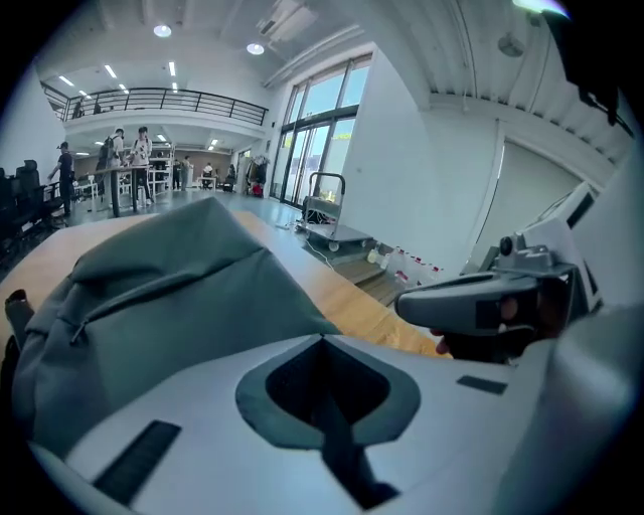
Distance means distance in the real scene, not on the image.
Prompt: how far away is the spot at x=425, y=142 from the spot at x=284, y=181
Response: roughly 414.7 centimetres

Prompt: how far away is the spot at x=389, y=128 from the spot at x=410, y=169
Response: roughly 88.6 centimetres

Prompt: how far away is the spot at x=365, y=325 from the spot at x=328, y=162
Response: roughly 404.1 centimetres

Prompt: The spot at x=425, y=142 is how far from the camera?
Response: roughly 164.7 centimetres

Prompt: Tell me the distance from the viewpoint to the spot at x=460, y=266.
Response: roughly 159.1 centimetres

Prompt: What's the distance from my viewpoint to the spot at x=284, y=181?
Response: roughly 461.7 centimetres

